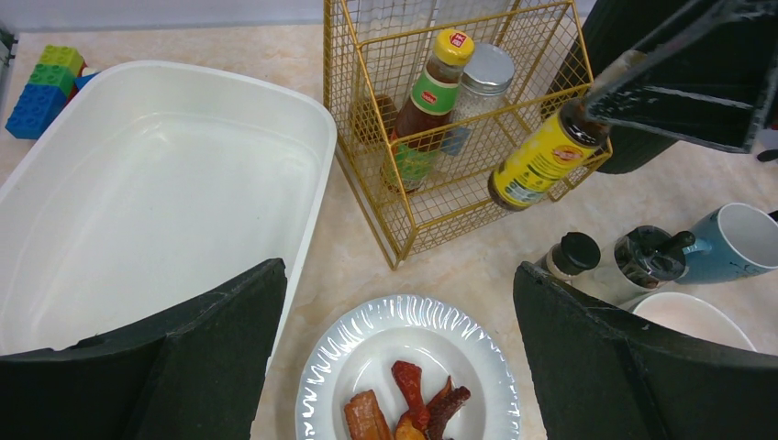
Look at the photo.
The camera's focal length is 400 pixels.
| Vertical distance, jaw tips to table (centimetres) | 29.1 |
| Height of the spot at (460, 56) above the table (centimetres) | 22.4 |
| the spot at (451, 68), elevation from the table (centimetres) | 21.2 |
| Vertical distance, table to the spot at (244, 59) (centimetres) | 0.0 |
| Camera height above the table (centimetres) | 43.1 |
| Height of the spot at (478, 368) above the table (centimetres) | 3.4 |
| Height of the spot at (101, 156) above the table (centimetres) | 2.8 |
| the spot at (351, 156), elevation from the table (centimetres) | 2.8 |
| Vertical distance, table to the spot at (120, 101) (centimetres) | 5.5 |
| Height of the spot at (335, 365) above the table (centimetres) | 3.4 |
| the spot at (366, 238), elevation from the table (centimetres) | 0.0 |
